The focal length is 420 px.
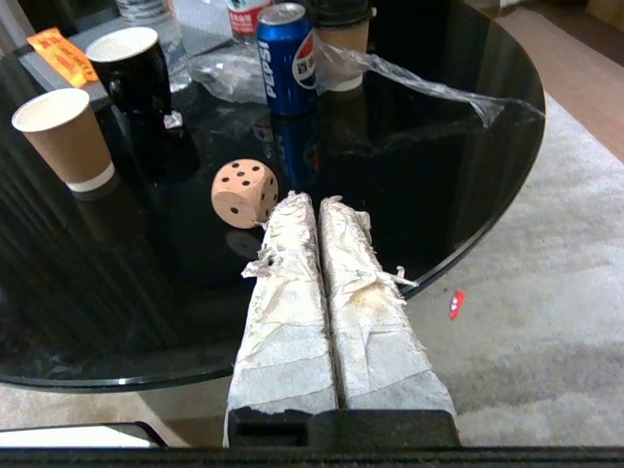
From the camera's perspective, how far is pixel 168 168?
0.500 metres

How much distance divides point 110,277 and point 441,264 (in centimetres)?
30.9

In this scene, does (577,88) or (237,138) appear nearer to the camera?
(237,138)

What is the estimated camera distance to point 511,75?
1.864 ft

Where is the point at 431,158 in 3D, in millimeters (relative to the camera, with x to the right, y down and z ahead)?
(129, -82, 471)

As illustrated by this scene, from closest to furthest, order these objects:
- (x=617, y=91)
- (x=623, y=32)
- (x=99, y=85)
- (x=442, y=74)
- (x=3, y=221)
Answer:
(x=3, y=221), (x=442, y=74), (x=99, y=85), (x=617, y=91), (x=623, y=32)

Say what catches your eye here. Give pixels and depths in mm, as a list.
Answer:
- small red scrap [455,304]: 845 mm
- die [245,192]: 383 mm

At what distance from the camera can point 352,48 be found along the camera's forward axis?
53.5cm

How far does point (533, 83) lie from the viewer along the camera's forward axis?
1.791 ft

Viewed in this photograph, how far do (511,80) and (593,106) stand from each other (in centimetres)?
89.6

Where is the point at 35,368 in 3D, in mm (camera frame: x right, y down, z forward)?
(-231, 113, 329)

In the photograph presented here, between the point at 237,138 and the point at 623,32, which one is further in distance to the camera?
the point at 623,32

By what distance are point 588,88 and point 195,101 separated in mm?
1252

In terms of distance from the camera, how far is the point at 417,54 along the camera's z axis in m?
0.632

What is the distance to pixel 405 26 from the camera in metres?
0.695

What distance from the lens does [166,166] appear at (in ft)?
1.648

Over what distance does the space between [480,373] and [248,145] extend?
1.853 feet

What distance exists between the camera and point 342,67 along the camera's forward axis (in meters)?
0.526
